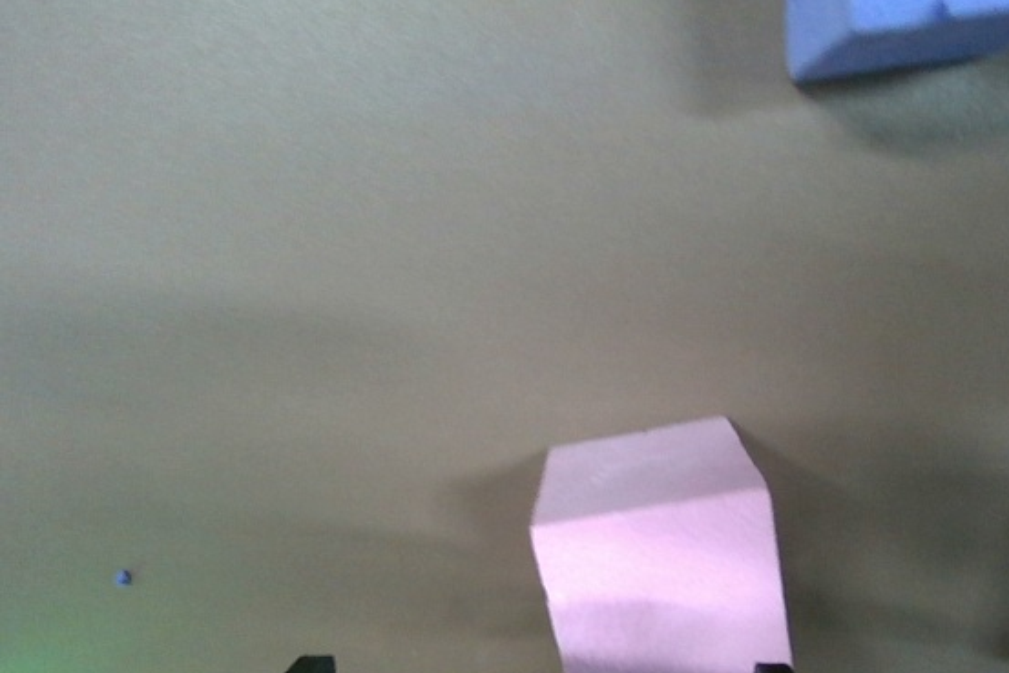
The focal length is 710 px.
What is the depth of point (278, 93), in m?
0.20
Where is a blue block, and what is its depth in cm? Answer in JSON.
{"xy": [845, 30], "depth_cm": 14.8}
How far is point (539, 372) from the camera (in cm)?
22.6
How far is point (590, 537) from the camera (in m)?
0.17
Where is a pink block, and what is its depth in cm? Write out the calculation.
Pixel: (654, 542)
Endpoints: (545, 592), (776, 549)
Span in the image = √((776 − 545)² + (592 − 549)²) = 235 px
Real span ≈ 5.8 cm
Depth = focal length × real span ÷ span in the image = 710 × 5.8 ÷ 235 = 17.5 cm
